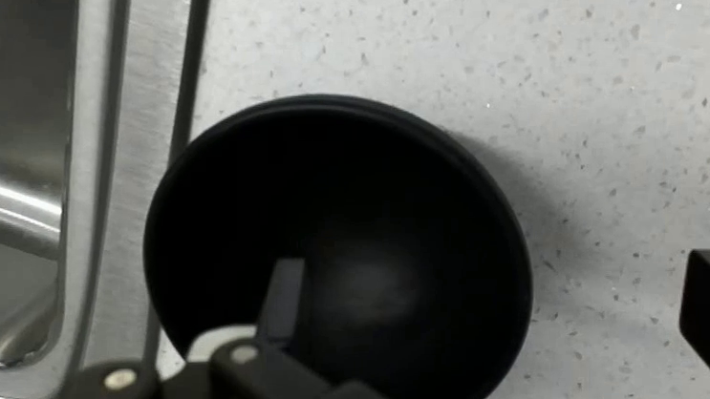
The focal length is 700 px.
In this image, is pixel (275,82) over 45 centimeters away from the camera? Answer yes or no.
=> no
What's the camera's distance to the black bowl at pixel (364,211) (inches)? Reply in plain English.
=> The black bowl at pixel (364,211) is at a depth of 10.0 inches.
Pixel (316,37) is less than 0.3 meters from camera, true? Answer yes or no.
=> yes
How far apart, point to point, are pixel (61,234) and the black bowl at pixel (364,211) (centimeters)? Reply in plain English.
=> Measured in 3D, the distance from pixel (61,234) to the black bowl at pixel (364,211) is 13.8 centimeters.
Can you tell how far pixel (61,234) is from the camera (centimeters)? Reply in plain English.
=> The estimated depth of pixel (61,234) from the camera is 30.1 centimeters.
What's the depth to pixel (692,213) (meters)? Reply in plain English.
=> In camera coordinates, pixel (692,213) has a depth of 0.256 meters.
